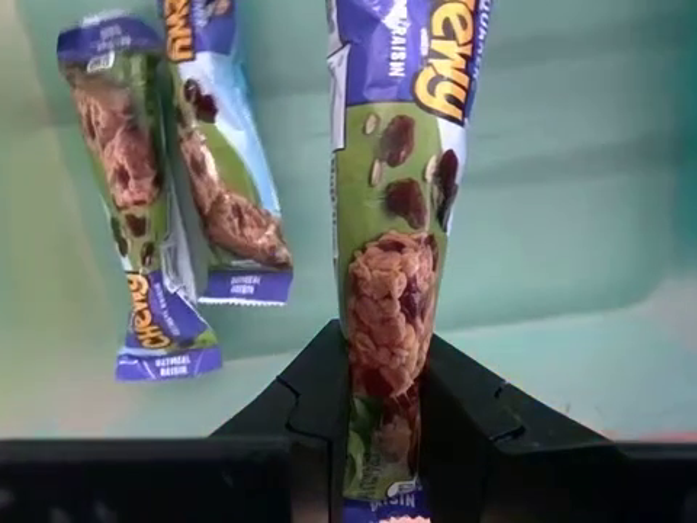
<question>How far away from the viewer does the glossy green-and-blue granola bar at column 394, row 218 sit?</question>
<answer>Maybe 8 cm.</answer>
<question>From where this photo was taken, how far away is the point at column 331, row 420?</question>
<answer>Maybe 6 cm.</answer>
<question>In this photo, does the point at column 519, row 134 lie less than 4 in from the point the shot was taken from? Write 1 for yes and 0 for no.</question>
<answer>0</answer>
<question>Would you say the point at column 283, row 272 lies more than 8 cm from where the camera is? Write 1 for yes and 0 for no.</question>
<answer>1</answer>
